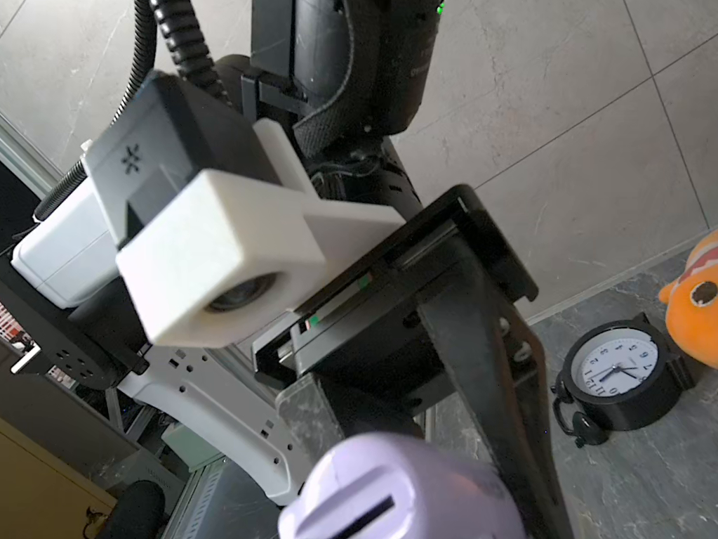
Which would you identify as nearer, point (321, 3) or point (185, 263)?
point (185, 263)

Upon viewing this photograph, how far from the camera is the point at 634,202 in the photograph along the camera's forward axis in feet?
2.016

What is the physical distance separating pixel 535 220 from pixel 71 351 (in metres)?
0.560

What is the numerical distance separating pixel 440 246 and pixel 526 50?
0.496m

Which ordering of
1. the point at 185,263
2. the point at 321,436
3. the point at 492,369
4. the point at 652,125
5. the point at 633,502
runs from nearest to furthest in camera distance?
1. the point at 185,263
2. the point at 492,369
3. the point at 321,436
4. the point at 633,502
5. the point at 652,125

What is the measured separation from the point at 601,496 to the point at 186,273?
1.466 ft

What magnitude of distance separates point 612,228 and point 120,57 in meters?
0.678

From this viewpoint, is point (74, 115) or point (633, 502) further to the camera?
point (74, 115)

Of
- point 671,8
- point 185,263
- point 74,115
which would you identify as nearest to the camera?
point 185,263

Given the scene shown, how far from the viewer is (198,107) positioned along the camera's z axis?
0.109 m

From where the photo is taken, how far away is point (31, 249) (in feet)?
1.130

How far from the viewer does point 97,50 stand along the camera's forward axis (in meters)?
0.630

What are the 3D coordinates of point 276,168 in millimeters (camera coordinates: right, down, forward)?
(-21, -24, 123)

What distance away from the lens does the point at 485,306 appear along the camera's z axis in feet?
0.455

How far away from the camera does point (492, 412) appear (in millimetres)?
129

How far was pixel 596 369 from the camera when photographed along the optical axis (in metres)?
0.474

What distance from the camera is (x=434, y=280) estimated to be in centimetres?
14.7

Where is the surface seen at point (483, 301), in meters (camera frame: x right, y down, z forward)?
(0.038, 0.009, 0.139)

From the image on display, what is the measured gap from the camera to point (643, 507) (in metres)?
0.377

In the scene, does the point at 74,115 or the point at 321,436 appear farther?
the point at 74,115

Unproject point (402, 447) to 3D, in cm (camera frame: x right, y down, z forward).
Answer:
(1.0, 3.7, 10.3)

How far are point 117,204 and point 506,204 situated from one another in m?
0.607
